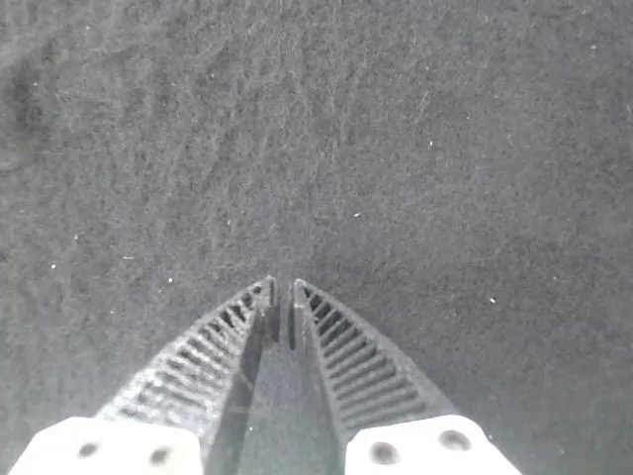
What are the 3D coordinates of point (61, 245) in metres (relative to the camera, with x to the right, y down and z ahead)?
(-0.079, 0.005, 0.143)

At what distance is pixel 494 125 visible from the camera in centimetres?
13.4

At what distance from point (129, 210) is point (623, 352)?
15.2 cm

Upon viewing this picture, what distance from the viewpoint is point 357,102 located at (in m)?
0.138

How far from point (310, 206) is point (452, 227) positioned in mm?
43

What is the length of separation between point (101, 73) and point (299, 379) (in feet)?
0.375

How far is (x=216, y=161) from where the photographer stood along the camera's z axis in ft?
0.462

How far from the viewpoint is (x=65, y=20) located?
14.8 cm

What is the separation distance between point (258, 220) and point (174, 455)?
0.076 meters

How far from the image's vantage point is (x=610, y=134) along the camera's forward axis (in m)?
0.131

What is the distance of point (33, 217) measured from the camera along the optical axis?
0.144m

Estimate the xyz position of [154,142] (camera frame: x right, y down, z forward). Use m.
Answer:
(-0.050, -0.028, 0.143)

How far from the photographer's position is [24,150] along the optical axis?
146 millimetres

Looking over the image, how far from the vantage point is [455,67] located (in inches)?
5.36

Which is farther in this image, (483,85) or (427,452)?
(483,85)

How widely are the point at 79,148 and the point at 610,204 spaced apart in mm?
162

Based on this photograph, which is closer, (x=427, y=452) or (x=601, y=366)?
(x=427, y=452)

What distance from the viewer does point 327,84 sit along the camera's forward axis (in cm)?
13.9

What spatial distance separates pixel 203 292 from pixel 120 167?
4.8 cm

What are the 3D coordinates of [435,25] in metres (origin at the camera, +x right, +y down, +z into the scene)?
(0.038, -0.063, 0.138)

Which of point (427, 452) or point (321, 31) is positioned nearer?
point (427, 452)
